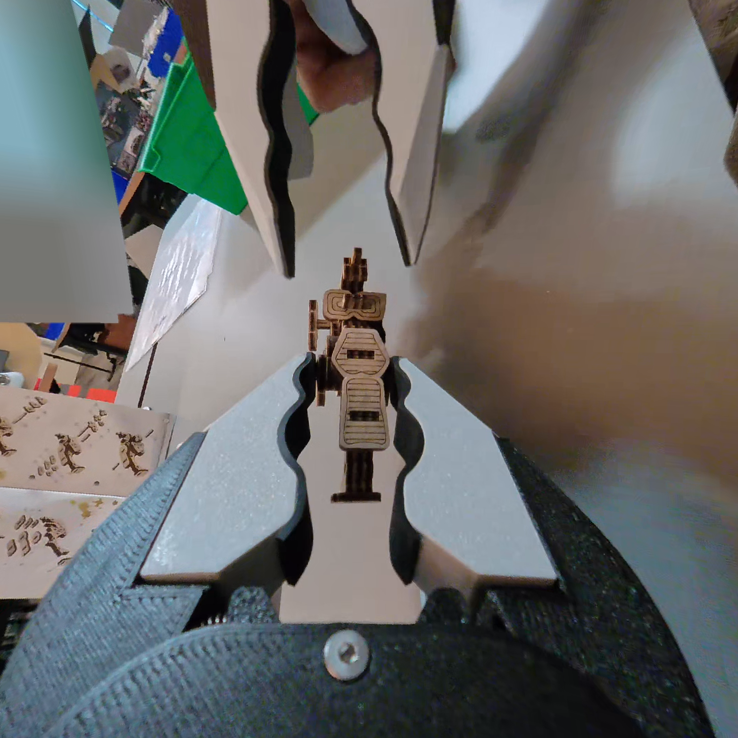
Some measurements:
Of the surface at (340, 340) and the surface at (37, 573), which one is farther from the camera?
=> the surface at (37, 573)
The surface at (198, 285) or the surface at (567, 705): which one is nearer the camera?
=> the surface at (567, 705)
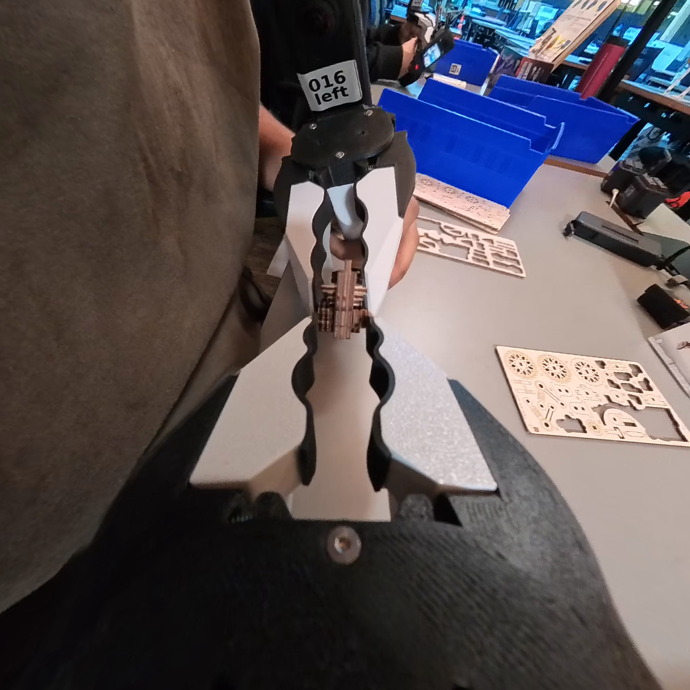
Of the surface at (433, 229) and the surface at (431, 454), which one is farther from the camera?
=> the surface at (433, 229)
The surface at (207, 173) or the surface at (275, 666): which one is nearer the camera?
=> the surface at (275, 666)
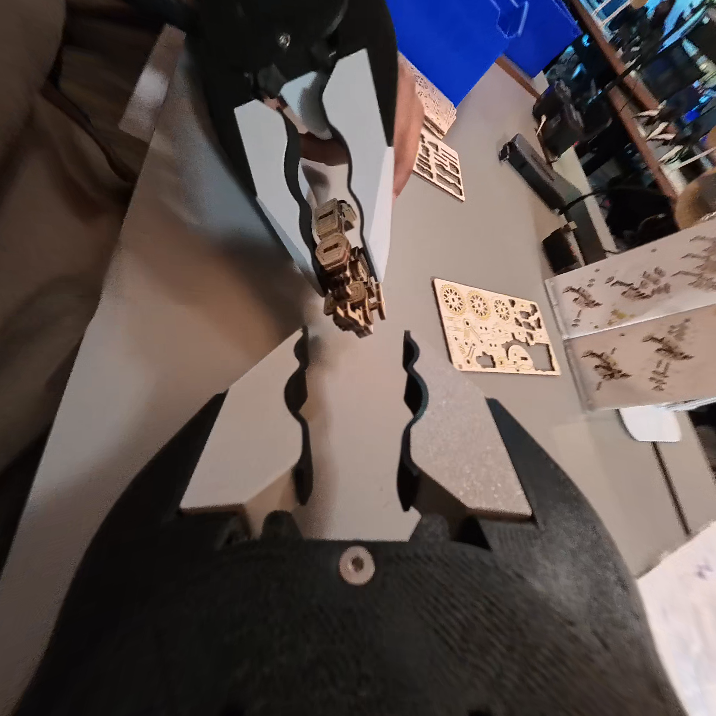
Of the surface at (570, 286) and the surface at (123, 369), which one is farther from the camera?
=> the surface at (570, 286)
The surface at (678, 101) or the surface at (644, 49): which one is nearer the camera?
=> the surface at (678, 101)
